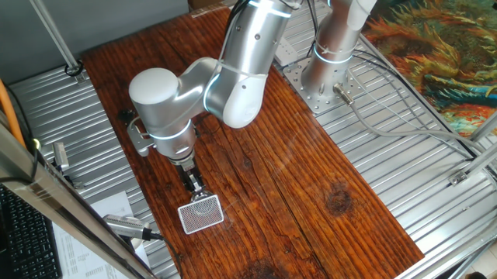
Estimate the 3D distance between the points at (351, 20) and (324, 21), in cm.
9.7
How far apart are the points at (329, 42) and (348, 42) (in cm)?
5.3
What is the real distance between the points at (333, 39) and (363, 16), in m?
0.103
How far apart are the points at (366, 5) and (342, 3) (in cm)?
6.2
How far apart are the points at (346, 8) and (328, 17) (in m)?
0.096
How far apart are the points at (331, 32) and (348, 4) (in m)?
0.118
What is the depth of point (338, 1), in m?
0.930
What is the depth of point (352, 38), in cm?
103.3
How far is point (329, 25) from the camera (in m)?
1.016
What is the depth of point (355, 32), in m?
1.016
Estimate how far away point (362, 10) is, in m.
0.927
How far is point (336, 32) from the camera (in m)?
1.012
